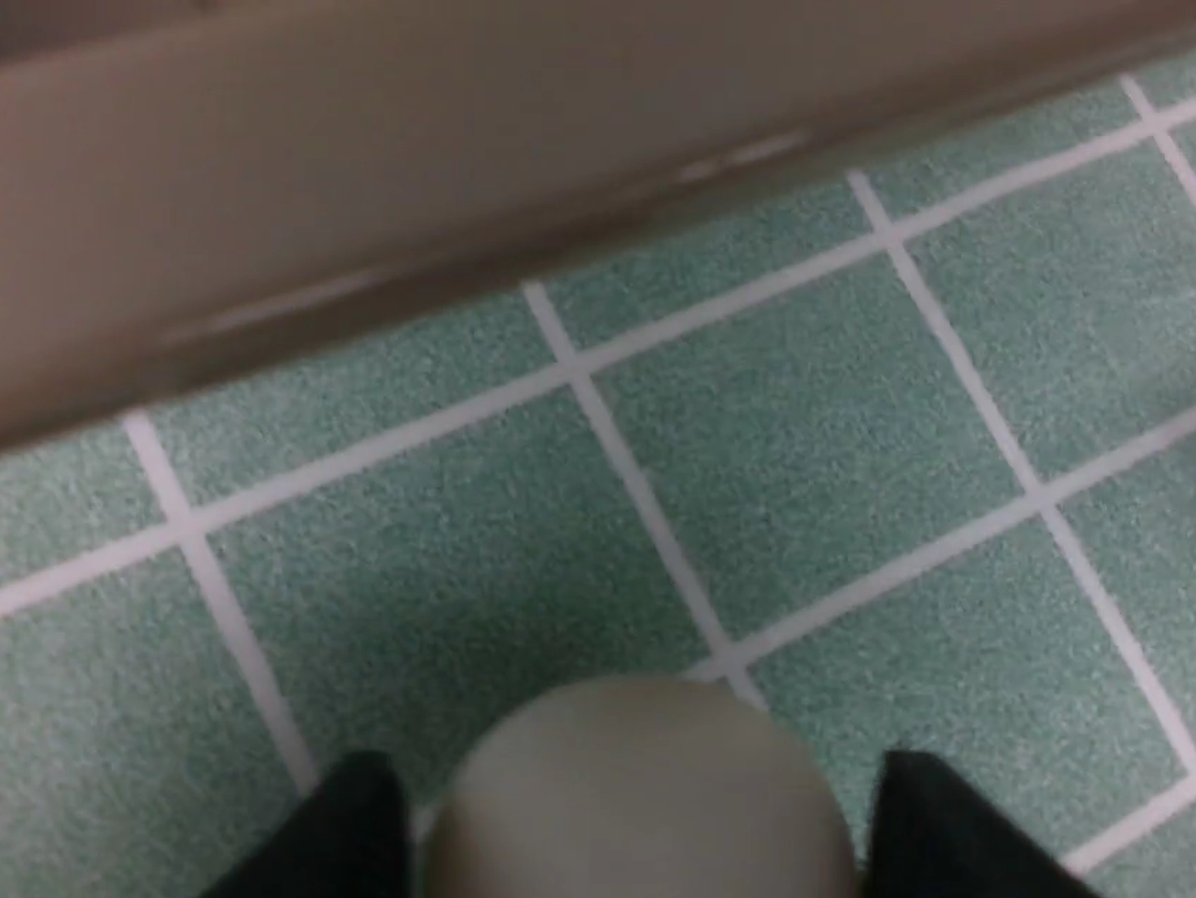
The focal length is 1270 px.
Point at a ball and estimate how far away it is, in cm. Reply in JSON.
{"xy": [639, 873], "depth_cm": 10.2}
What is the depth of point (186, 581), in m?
0.138
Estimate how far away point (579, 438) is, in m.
0.153
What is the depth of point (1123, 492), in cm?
16.8
